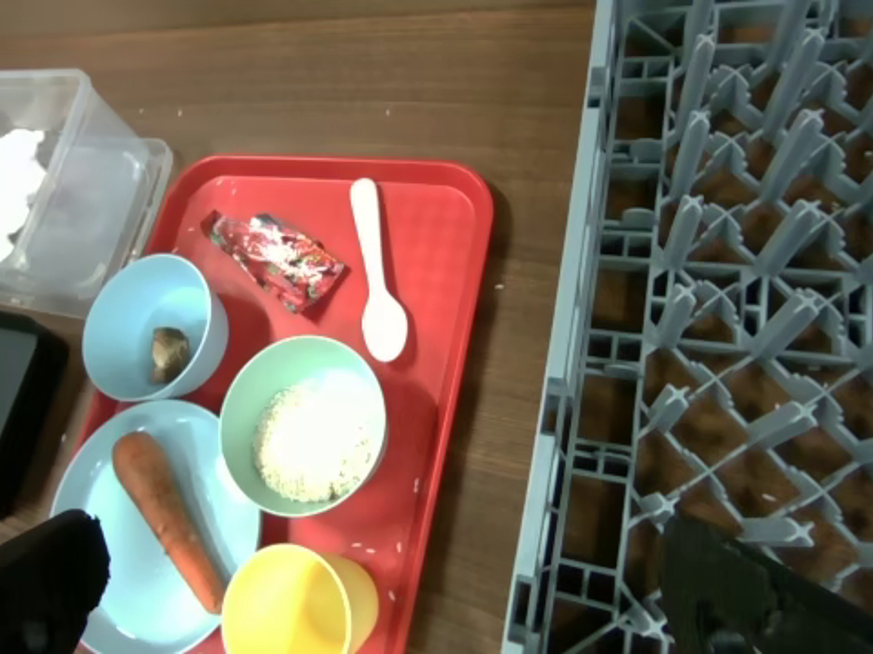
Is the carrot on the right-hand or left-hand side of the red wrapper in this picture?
left
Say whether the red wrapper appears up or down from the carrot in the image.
up
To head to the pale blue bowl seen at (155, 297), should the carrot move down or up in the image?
up
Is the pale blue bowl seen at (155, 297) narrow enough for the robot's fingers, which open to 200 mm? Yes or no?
yes
